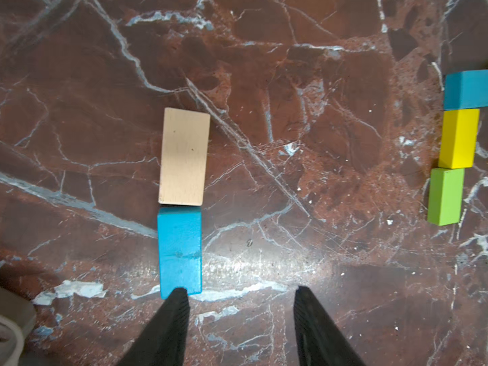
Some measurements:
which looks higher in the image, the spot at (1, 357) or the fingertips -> The fingertips
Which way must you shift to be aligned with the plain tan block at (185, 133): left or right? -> Left
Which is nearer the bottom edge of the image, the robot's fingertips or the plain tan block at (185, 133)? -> The robot's fingertips
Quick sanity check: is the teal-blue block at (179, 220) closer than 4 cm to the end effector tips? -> No
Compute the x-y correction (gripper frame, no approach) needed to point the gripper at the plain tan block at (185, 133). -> Left by 4 cm and up by 4 cm
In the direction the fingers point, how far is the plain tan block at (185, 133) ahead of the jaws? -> 8 cm
